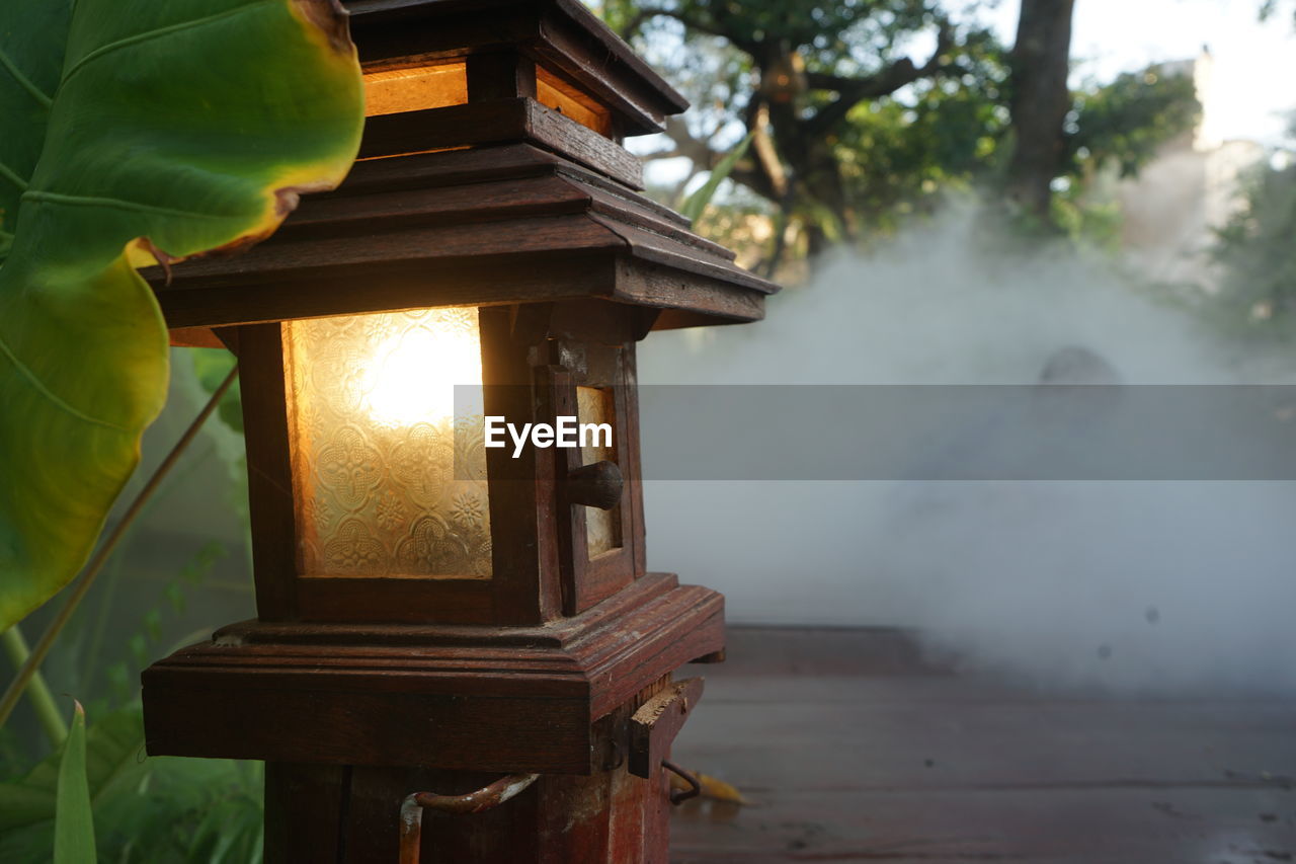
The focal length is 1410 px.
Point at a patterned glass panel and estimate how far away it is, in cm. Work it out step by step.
Location: (388, 444)
Opposite edges: (378, 314), (401, 573)
Span in the image = sqrt((401 - 378)^2 + (573 - 314)^2) = 260 px
Actual span: about 12.9 cm
Distance = focal length * actual span / span in the image = 1410 * 12.9 / 260 = 70.0 cm
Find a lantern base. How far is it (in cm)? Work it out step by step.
Location: (430, 687)
Opposite edges: (147, 714), (722, 651)
Span in the image = sqrt((722 - 147)^2 + (714 - 651)^2) = 578 px
Actual span: about 27.6 cm
Distance = focal length * actual span / span in the image = 1410 * 27.6 / 578 = 67.3 cm
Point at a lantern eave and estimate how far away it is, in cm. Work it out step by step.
Location: (467, 246)
Opposite edges: (146, 272), (767, 283)
Span in the image = sqrt((767 - 146)^2 + (283 - 272)^2) = 621 px
Actual span: about 28.4 cm
Distance = focal length * actual span / span in the image = 1410 * 28.4 / 621 = 64.5 cm
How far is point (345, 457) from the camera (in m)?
0.70
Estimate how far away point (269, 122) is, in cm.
53.1
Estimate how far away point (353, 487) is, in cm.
70.3
